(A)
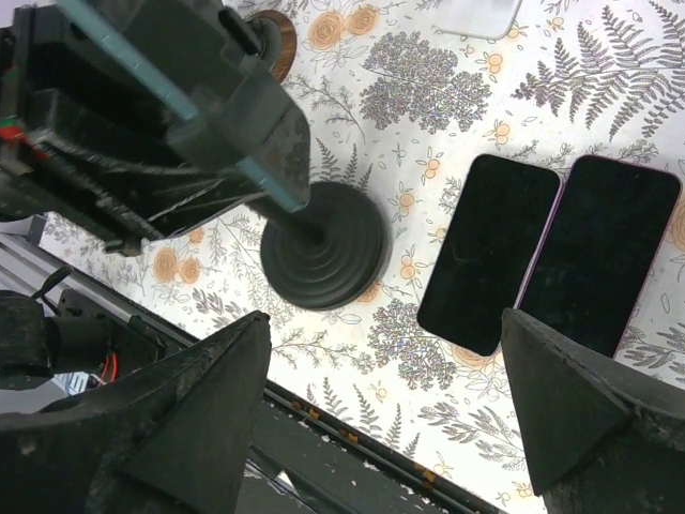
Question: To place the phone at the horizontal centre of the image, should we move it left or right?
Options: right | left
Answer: left

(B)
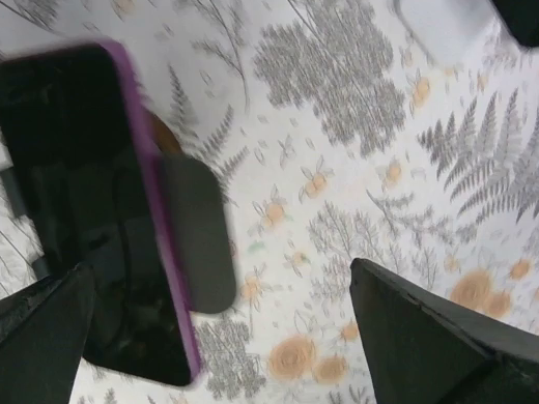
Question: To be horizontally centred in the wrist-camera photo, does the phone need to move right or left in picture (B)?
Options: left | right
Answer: right

